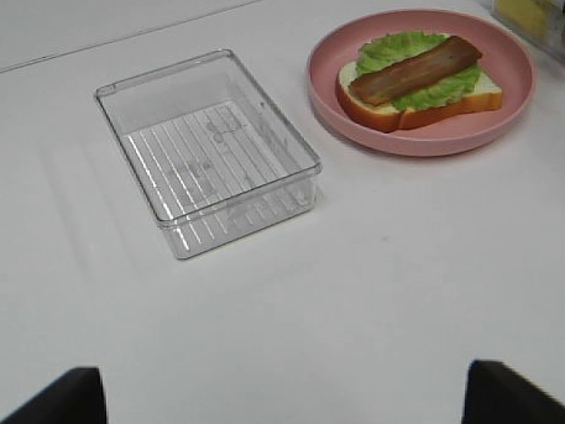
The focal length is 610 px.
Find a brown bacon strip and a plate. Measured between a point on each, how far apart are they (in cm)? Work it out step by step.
Brown bacon strip: at (417, 72), depth ≈ 55.3 cm
Plate: at (505, 59), depth ≈ 59.0 cm
Offset in the image plane ≈ 9.4 cm
Depth offset = 59.0 − 55.3 = 3.7 cm
Distance = √(offset in the image plane² + depth offset²) = √(9.4² + 3.7²) = 10.1 cm
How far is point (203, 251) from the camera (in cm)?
47.4
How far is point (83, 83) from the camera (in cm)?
63.5
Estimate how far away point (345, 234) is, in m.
0.48
